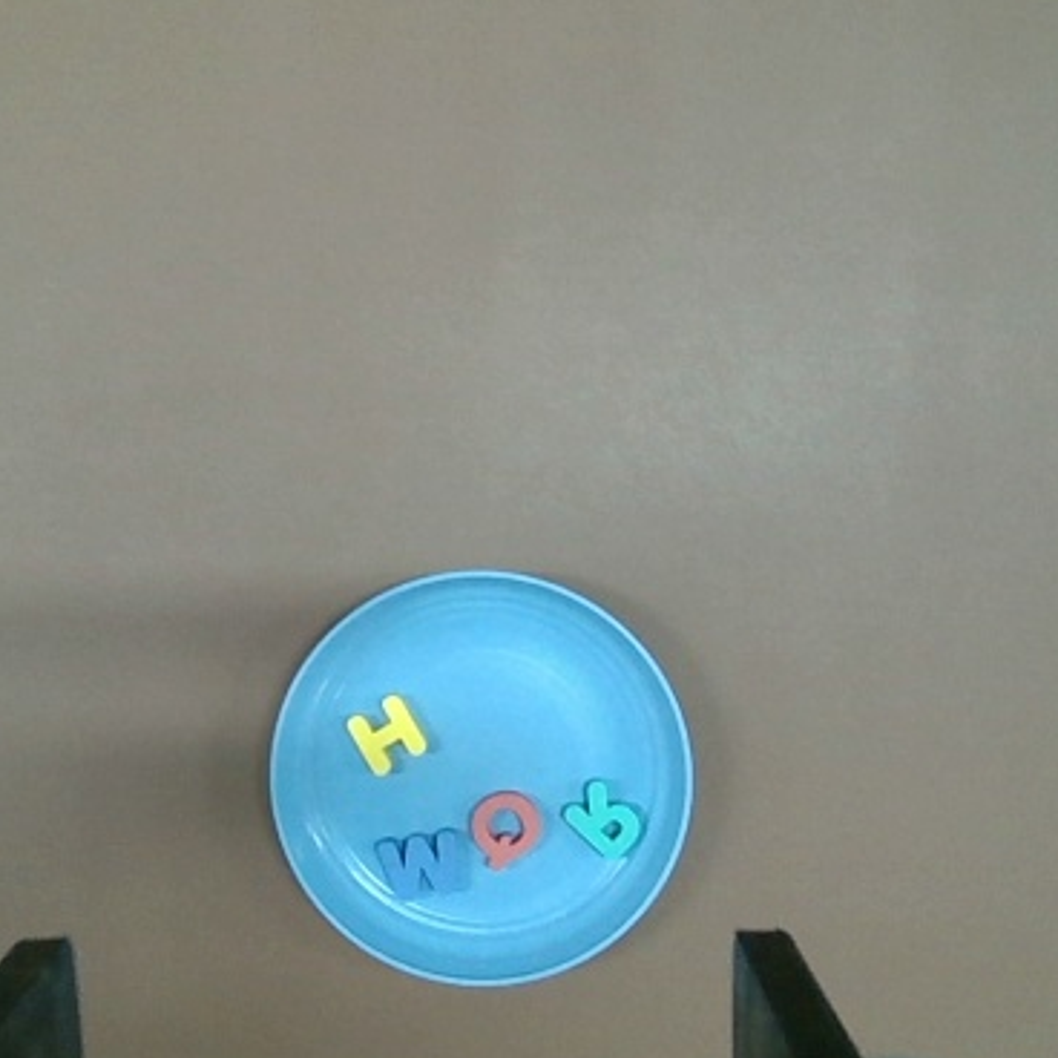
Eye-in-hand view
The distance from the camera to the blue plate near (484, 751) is 0.538 metres.
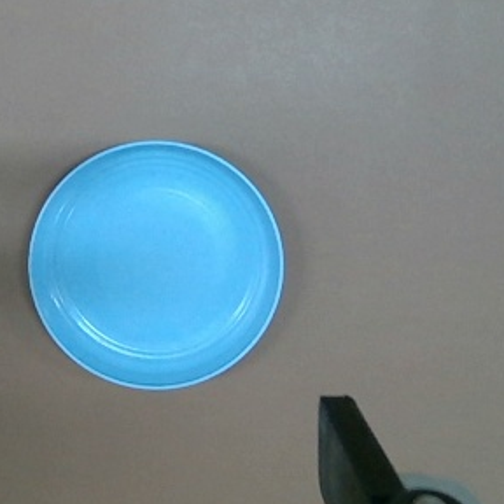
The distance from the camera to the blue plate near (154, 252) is 0.542 metres.
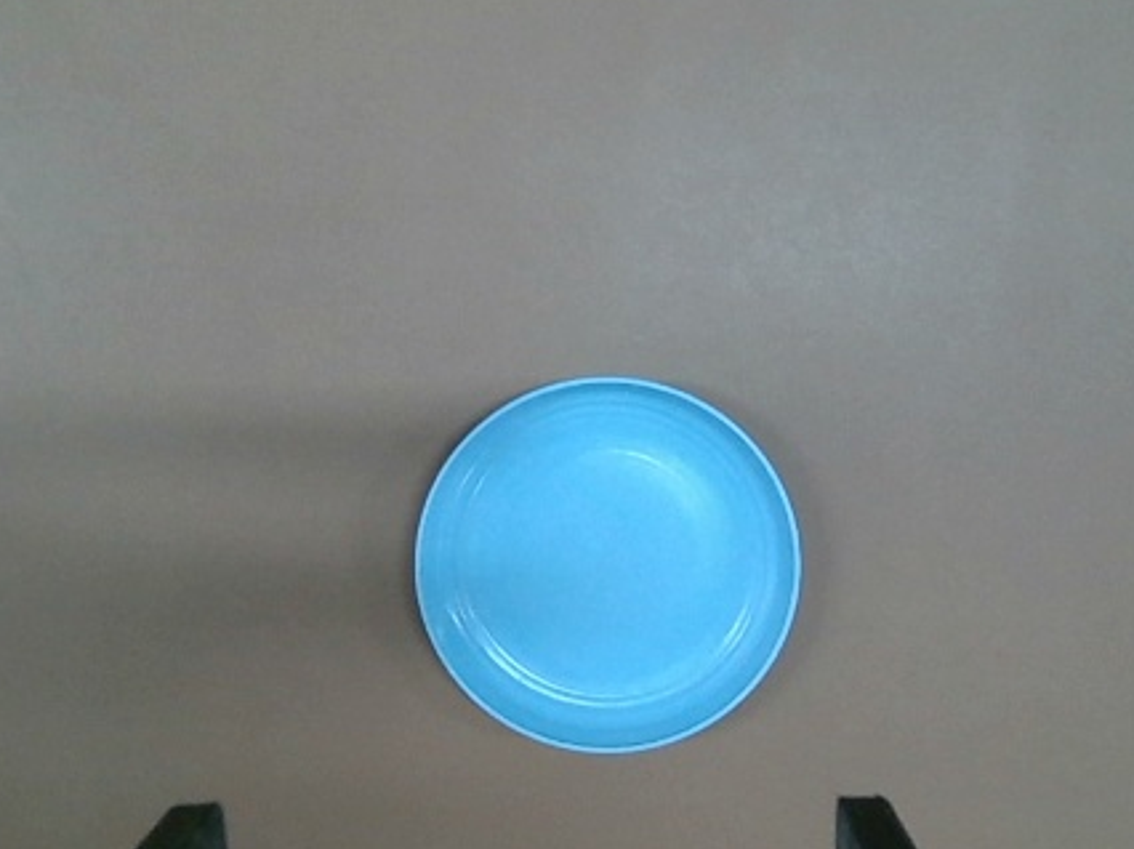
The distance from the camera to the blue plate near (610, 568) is 0.546 metres.
